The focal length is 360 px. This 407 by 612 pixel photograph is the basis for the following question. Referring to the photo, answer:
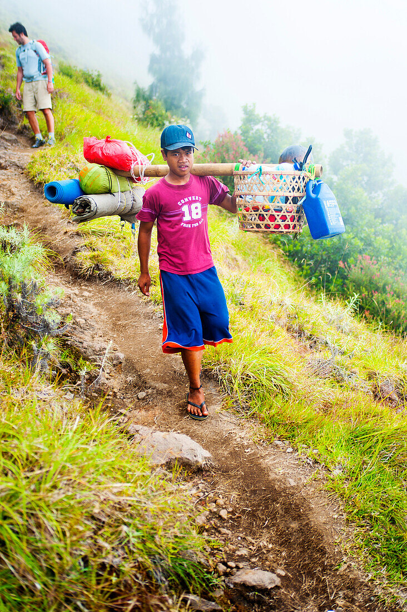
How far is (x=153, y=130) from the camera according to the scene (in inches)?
391

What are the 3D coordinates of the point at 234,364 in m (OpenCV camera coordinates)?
(0.26, 0.50, 3.10)

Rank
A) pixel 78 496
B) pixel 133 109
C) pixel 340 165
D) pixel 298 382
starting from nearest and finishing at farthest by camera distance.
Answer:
pixel 78 496
pixel 298 382
pixel 133 109
pixel 340 165

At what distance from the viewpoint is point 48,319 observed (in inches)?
107

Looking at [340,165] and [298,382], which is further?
[340,165]

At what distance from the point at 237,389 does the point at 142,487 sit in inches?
59.0

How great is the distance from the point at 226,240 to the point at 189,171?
4390 millimetres

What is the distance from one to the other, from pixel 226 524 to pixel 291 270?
6569 mm

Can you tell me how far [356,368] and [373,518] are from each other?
226 centimetres

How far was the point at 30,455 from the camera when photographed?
1361 millimetres

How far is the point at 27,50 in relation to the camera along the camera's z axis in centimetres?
621

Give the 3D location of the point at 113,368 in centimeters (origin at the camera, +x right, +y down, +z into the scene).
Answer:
(-76, 52, 307)

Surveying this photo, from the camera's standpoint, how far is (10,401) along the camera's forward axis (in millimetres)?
1839

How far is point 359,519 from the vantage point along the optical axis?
2.15 meters

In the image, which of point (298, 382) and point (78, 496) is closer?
point (78, 496)

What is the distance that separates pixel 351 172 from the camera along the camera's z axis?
58.9ft

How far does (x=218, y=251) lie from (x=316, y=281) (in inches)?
123

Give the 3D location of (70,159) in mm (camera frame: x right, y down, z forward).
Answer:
(-2207, -2418, 6008)

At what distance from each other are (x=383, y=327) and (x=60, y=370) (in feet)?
19.6

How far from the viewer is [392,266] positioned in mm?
9219

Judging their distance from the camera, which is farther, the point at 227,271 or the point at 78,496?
the point at 227,271

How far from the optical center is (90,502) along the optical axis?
1.31 meters

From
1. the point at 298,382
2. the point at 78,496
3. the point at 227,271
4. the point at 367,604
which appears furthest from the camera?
the point at 227,271
